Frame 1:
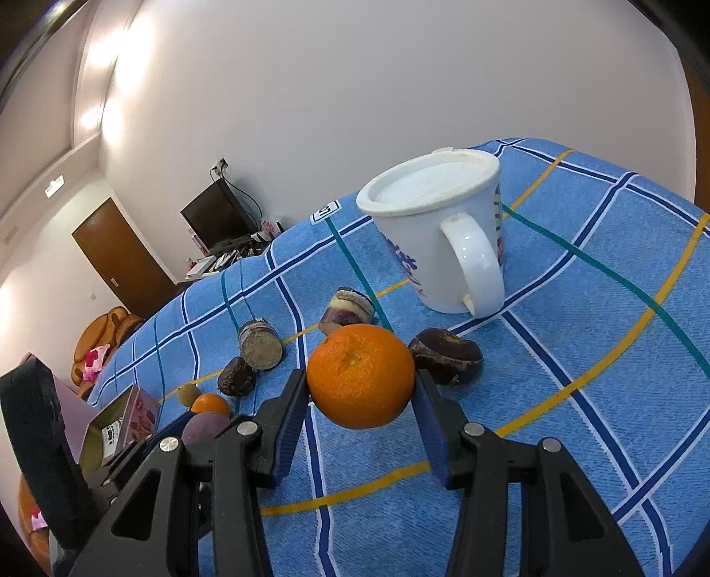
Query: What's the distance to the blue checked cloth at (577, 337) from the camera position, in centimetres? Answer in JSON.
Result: {"result_cm": 12.6}
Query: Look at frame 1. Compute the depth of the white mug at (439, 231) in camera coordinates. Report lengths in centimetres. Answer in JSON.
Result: {"result_cm": 14.0}
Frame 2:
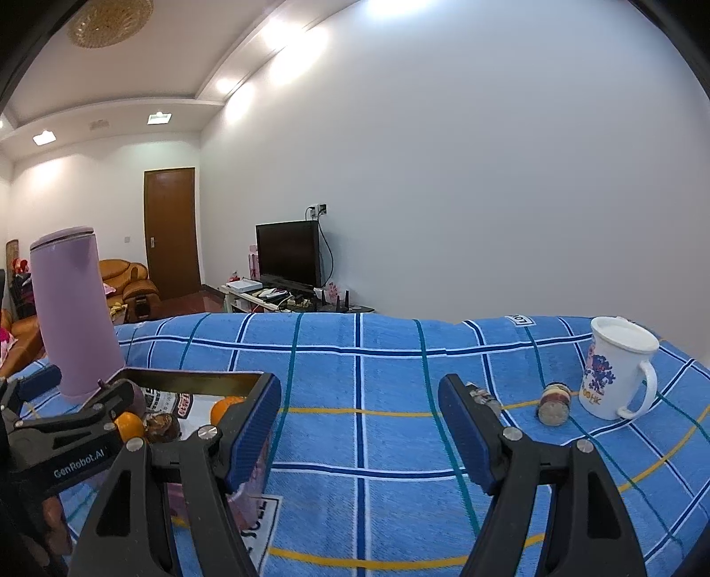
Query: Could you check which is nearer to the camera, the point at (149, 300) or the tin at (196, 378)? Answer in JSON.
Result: {"result": "tin at (196, 378)"}
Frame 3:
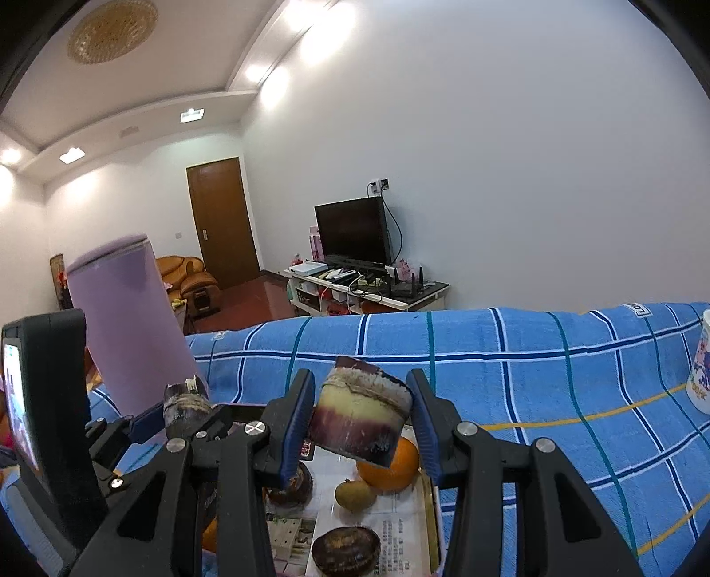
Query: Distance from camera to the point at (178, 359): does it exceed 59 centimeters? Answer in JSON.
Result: {"result": false}
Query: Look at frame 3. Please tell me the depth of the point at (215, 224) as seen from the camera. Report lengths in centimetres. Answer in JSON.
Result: {"result_cm": 363.5}
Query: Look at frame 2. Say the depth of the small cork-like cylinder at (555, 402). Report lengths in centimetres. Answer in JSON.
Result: {"result_cm": 20.5}
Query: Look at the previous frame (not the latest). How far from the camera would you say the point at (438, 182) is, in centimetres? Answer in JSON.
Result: {"result_cm": 119.4}
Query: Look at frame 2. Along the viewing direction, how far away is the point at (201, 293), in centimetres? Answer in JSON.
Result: {"result_cm": 377.5}
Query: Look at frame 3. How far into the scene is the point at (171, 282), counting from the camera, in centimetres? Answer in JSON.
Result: {"result_cm": 284.5}
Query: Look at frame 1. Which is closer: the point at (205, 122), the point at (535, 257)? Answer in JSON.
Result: {"result": "point at (535, 257)"}
